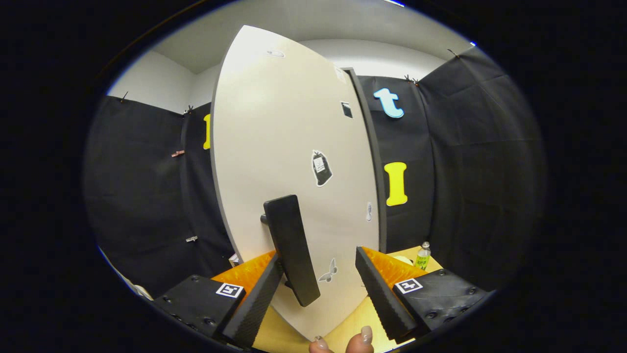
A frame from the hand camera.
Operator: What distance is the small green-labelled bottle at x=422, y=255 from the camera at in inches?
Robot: 19.6 in
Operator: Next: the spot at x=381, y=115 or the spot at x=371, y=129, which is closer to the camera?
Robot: the spot at x=371, y=129
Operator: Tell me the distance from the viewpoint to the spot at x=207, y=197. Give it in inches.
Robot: 32.0 in
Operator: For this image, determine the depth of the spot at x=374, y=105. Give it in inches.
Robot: 34.0 in
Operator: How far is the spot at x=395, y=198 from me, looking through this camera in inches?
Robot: 36.0 in
